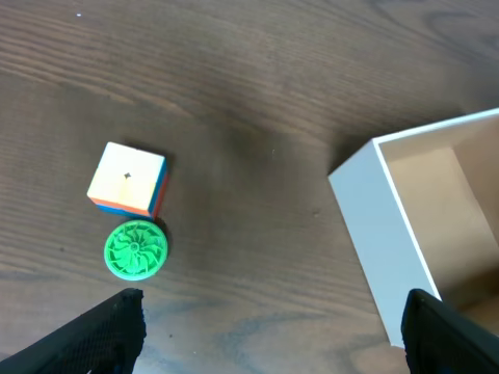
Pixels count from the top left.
fingertip distance (the green disc) (millimetres) = 224
the small colour cube side-to-side offset (millimetres) = left by 117
